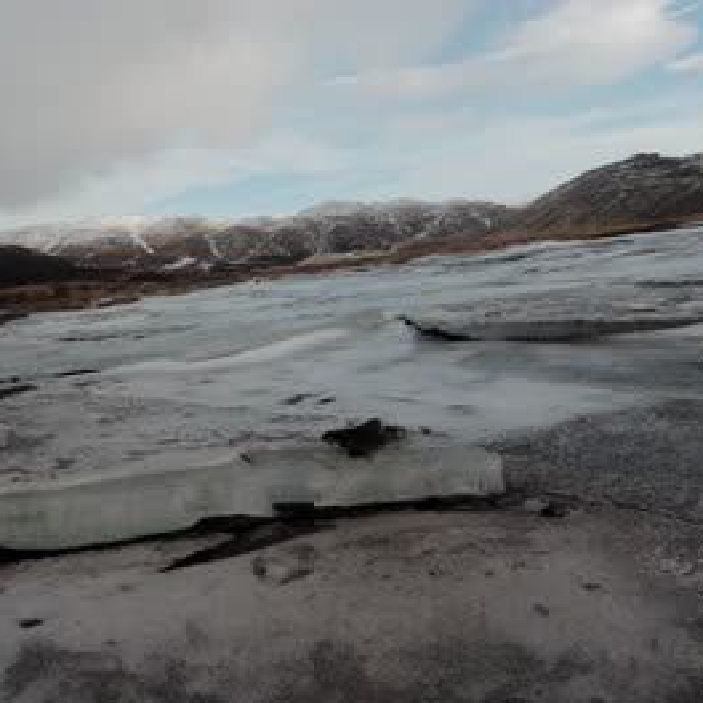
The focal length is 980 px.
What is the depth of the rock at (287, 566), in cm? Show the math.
Edges: (251, 571), (317, 555)
Actual span ~ 32.7 cm
Span in pixels = sqrt((317 - 251)**2 + (571 - 555)**2) = 68 px
Distance from the camera = focal length * actual span / span in pixels = 980 * 32.7 / 68 = 471.3 cm
